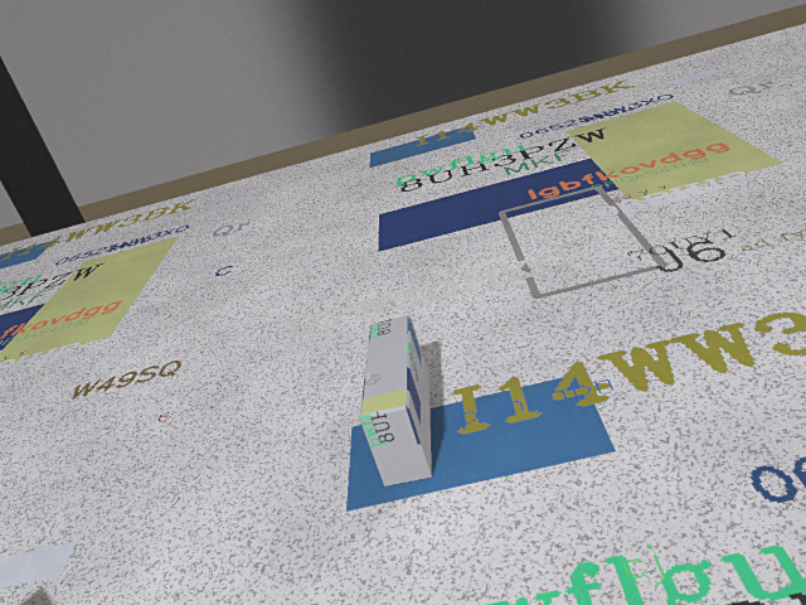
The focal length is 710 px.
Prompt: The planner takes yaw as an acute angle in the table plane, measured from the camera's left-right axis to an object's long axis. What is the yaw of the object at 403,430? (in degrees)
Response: 89

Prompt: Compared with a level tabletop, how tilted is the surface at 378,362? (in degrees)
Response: 0

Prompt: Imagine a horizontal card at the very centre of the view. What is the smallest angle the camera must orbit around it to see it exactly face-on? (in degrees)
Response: 63

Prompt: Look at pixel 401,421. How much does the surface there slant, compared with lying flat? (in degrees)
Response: 90

